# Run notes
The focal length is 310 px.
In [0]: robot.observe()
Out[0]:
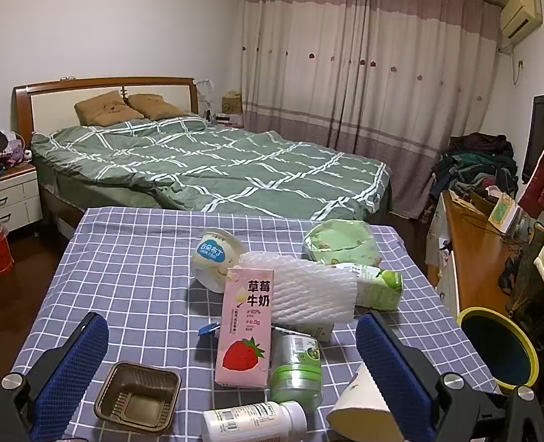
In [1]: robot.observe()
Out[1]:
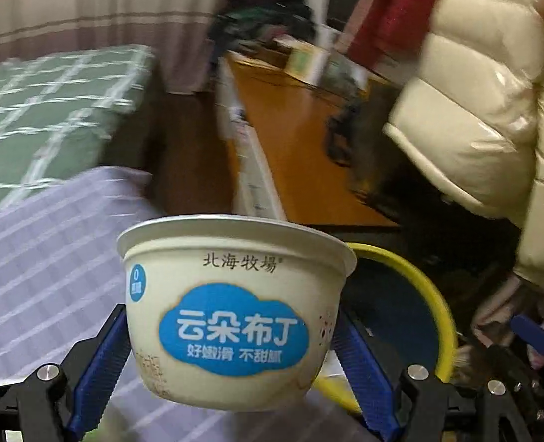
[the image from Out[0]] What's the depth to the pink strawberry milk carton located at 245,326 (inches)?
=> 11.4 inches
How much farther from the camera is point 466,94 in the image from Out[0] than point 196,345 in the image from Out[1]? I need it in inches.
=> 94.3 inches
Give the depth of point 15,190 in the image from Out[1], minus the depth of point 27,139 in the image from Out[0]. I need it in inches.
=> -43.8 inches
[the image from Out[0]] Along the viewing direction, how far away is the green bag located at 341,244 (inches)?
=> 21.8 inches
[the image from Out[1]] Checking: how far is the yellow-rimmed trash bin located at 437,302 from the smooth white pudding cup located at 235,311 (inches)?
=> 15.9 inches
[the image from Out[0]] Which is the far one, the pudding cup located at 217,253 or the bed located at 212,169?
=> The bed
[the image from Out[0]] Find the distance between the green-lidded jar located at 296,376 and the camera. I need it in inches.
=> 10.2 inches
